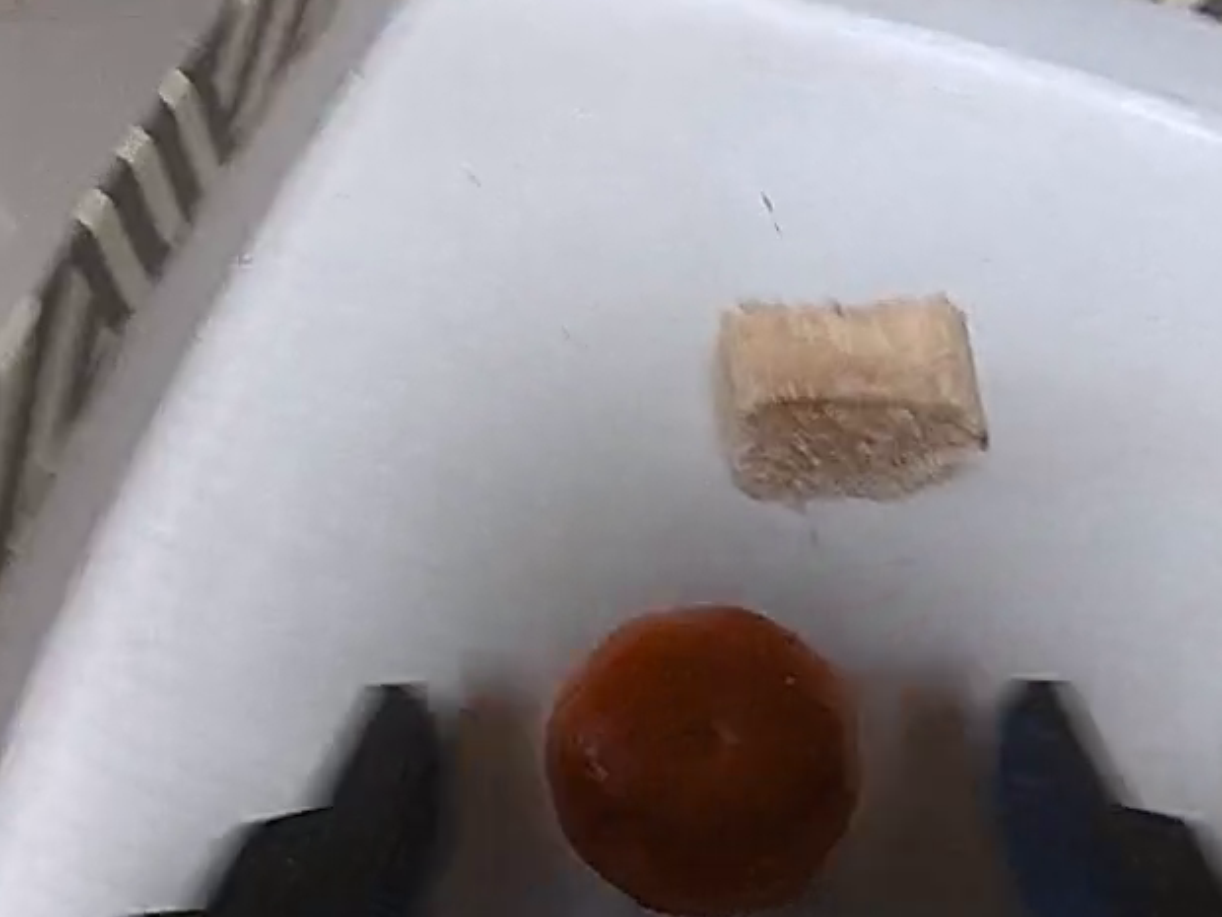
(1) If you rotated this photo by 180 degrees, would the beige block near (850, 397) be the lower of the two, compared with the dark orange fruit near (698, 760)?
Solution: Yes.
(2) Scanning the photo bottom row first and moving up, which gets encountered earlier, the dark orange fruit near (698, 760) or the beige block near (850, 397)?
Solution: The dark orange fruit.
